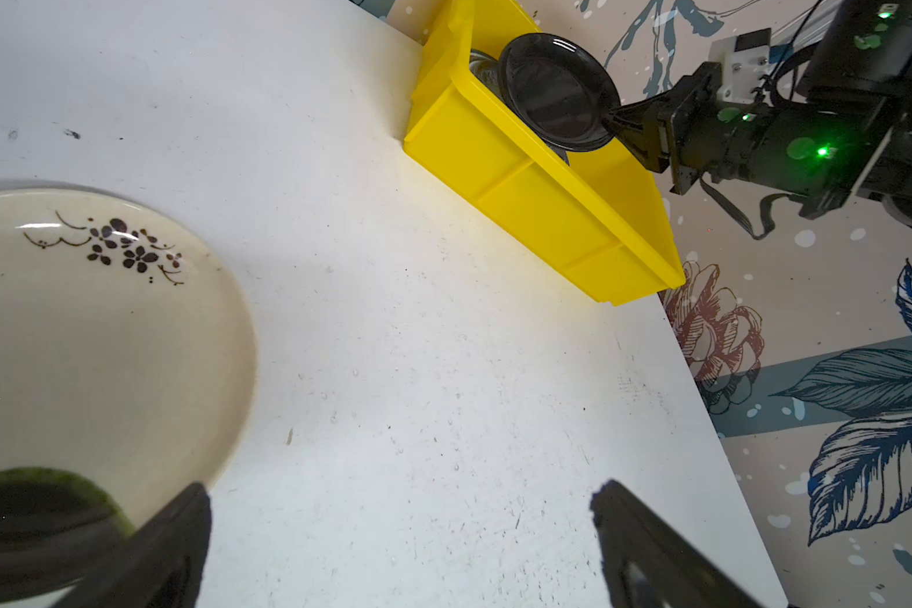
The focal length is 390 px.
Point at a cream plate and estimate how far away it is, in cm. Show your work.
Pixel: (49, 326)
Endpoints: (32, 189), (52, 467)
Size in pixels = sqrt((52 - 32)^2 + (467 - 189)^2) = 279 px
Actual size: about 11.6 cm
Depth = focal length * actual size / size in pixels = 390 * 11.6 / 279 = 16.2 cm
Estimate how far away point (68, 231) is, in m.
0.190
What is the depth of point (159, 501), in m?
0.172
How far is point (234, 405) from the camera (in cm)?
20.4
